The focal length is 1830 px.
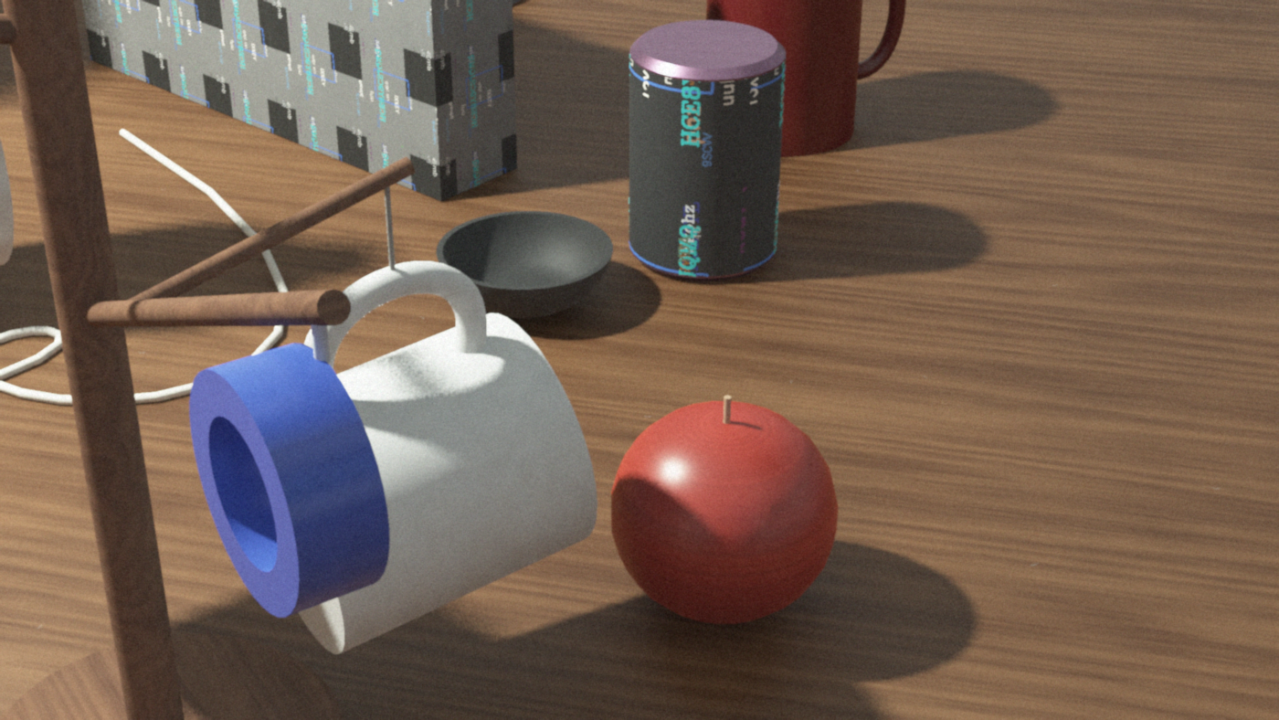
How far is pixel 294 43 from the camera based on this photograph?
3.284 feet

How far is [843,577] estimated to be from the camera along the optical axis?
2.243 feet

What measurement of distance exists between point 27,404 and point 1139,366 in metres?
0.491

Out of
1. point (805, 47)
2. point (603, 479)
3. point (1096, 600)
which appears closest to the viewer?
point (1096, 600)

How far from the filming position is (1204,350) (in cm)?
83.5

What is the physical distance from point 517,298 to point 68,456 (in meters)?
0.207

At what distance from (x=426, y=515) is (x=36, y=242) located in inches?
17.90

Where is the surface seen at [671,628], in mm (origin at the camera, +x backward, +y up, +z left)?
(-656, -96, -12)

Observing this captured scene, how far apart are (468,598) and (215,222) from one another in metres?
0.354

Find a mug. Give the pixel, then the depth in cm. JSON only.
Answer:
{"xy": [458, 457], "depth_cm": 55.9}

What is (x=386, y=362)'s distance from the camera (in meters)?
0.582

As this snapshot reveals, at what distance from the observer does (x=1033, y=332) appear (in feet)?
2.786

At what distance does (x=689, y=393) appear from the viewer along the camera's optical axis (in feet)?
2.622

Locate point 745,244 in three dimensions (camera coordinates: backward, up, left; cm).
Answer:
(-88.2, 5.6, -5.1)

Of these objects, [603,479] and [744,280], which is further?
[744,280]

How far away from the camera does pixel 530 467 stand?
1.865 ft

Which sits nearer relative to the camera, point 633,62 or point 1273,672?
point 1273,672

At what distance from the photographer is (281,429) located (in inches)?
13.32
